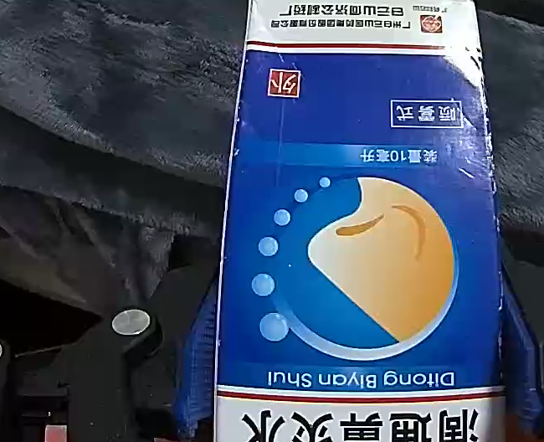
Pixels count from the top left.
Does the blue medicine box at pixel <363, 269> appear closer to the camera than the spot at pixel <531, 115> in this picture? Yes
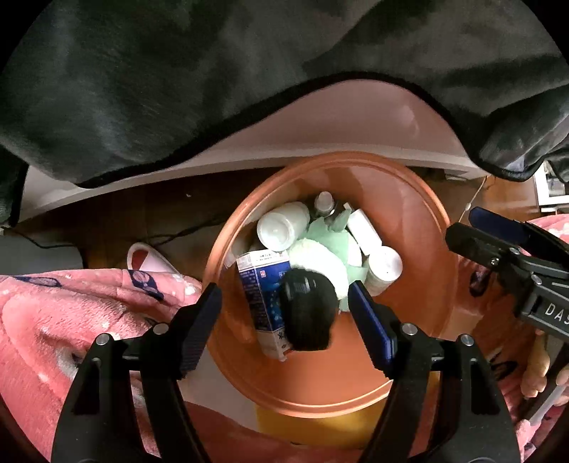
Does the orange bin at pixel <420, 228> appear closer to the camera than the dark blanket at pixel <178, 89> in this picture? No
